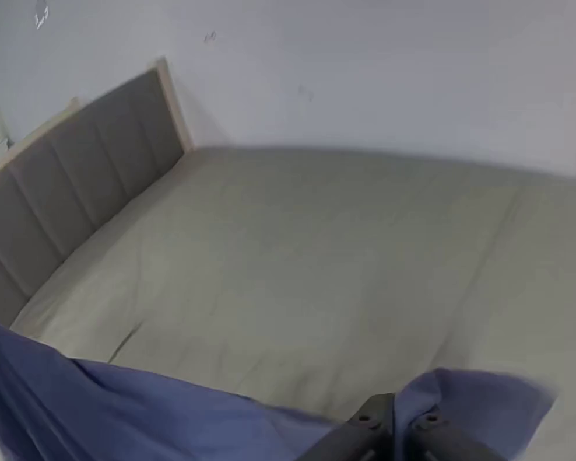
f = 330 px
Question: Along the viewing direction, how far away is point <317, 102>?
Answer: Point <317, 102> sits about 94.8 centimeters away.

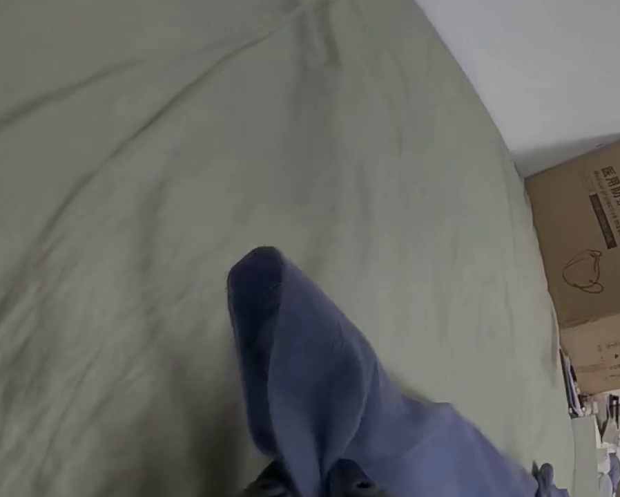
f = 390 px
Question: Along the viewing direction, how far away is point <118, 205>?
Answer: Point <118, 205> sits about 13.2 centimeters away.

